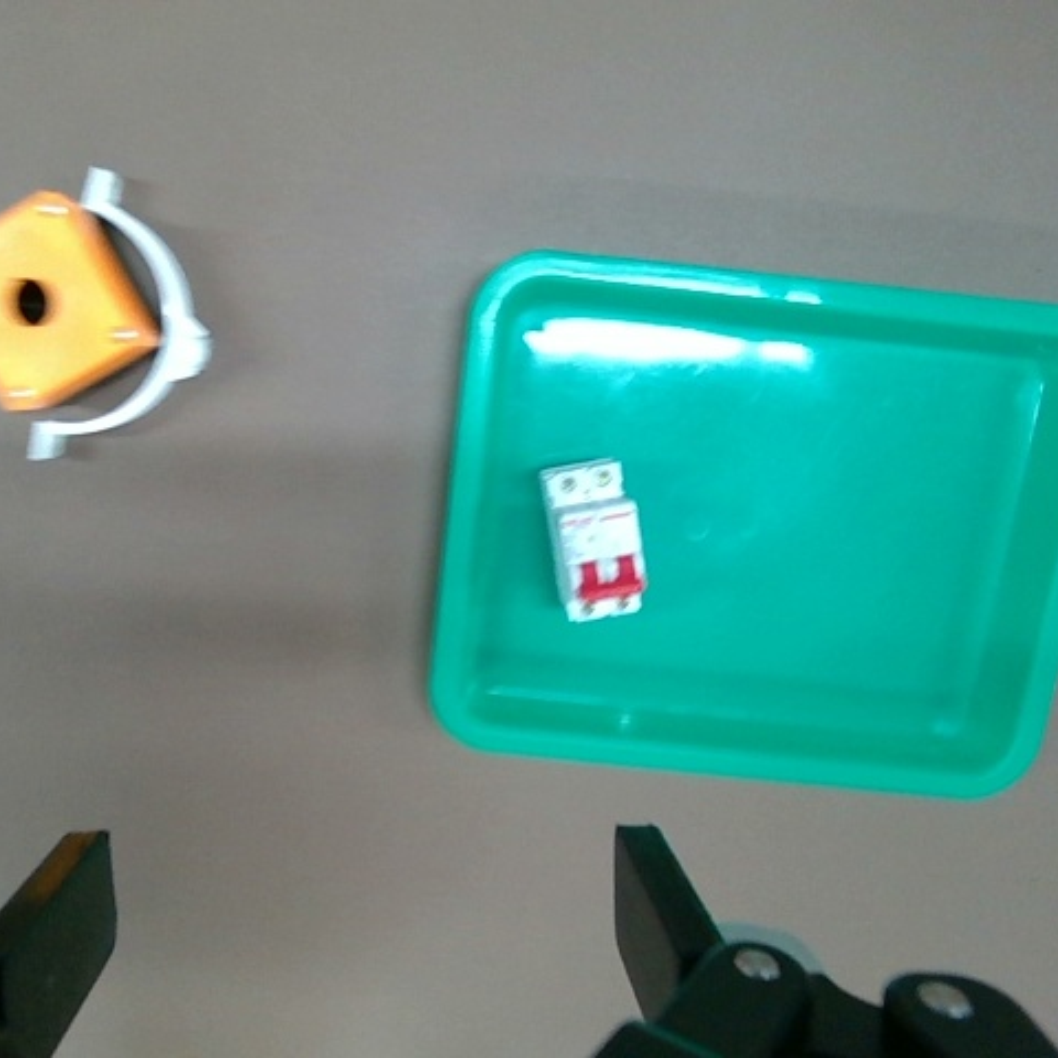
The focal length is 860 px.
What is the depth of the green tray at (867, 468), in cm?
45.1
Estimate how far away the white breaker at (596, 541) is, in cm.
42.7
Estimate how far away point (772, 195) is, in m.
0.437
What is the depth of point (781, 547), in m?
0.467
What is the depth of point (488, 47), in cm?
42.8
